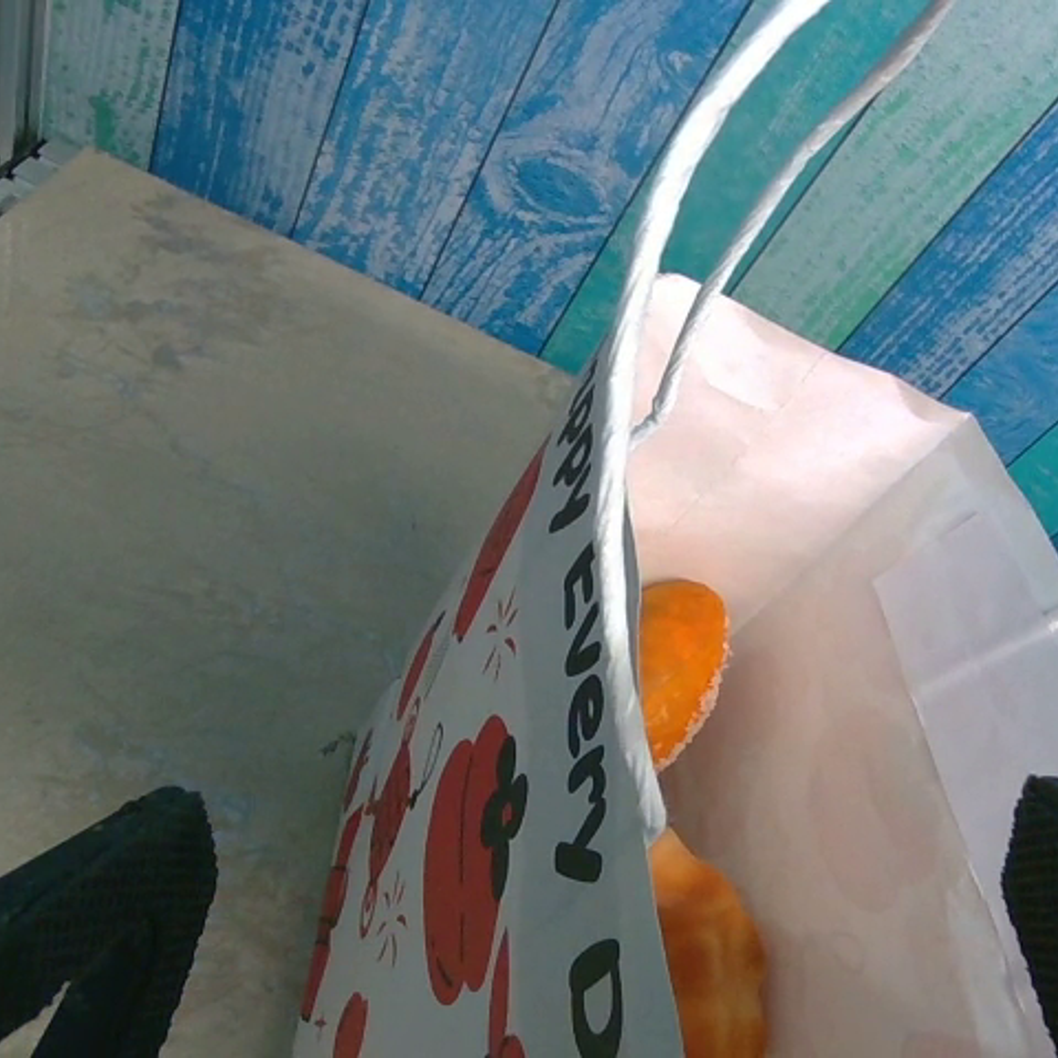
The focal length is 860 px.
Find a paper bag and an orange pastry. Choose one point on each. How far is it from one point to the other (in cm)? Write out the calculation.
Paper bag: pixel (887, 571), depth: about 26.7 cm
Orange pastry: pixel (679, 611), depth: about 29.1 cm
Gap across the image: about 6.4 cm
Depth gap = 29.1 - 26.7 = 2.4 cm
Distance = sqrt(gap across the image^2 + depth gap^2) = sqrt(6.4^2 + 2.4^2) = 6.8 cm
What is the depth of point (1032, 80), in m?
0.505
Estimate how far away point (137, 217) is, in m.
0.512
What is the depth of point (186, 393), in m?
0.450
